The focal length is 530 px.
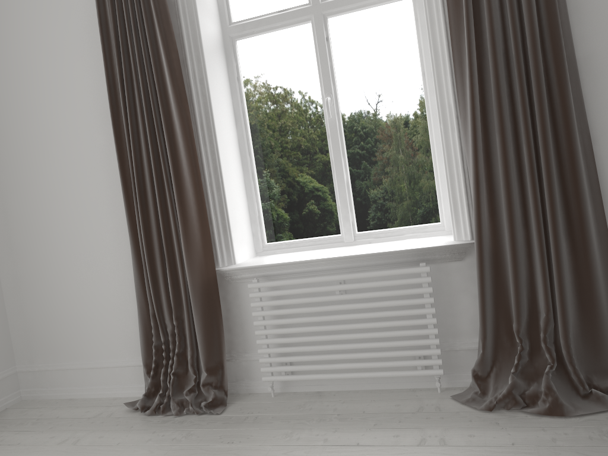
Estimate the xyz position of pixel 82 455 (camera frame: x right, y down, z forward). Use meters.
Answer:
(-0.97, 1.00, 2.31)

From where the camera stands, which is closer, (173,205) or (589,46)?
(589,46)

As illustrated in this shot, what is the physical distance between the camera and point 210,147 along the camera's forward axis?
8.98 ft

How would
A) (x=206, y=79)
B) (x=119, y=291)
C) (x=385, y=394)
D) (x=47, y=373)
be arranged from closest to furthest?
(x=385, y=394) → (x=206, y=79) → (x=119, y=291) → (x=47, y=373)

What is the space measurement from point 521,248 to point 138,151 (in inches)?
74.1

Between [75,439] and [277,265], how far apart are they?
1.26 m

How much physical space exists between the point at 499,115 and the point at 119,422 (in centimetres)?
229

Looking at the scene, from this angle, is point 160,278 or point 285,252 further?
point 285,252

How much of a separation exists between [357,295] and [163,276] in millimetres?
1010

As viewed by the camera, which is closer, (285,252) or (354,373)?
(354,373)

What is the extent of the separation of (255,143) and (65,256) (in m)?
1.27

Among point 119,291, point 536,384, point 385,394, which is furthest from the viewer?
point 119,291

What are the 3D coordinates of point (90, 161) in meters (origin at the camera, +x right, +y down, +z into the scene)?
(-1.19, -0.37, 2.92)

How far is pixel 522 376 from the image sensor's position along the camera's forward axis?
2.20 metres

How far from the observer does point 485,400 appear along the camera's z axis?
7.34 ft

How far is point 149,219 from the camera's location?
8.88 ft

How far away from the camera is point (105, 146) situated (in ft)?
9.47

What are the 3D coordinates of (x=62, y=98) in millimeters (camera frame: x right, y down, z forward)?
(-1345, -720, 2934)

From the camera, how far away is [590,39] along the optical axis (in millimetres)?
2182

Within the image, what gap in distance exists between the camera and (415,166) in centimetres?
278

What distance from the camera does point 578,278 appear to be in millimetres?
2171

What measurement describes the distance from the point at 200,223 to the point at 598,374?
6.21 feet

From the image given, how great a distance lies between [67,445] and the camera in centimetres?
244
